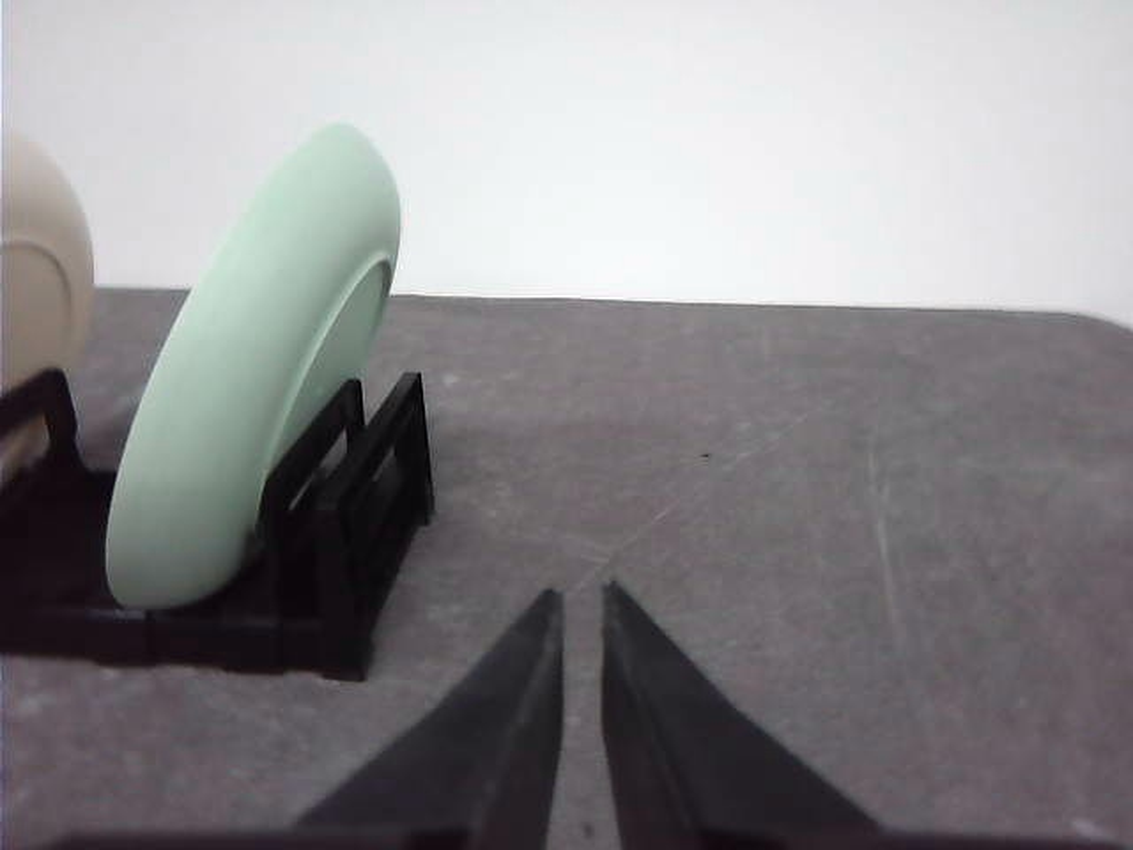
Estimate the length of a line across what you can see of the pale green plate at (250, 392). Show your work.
True size ≈ 17.7 cm
Opposite edges: (112, 592), (384, 162)
Apparent size = √((384 − 112)² + (592 − 162)²) = 509 px
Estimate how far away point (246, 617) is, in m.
0.302
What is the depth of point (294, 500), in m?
0.292
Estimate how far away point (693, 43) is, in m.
0.638
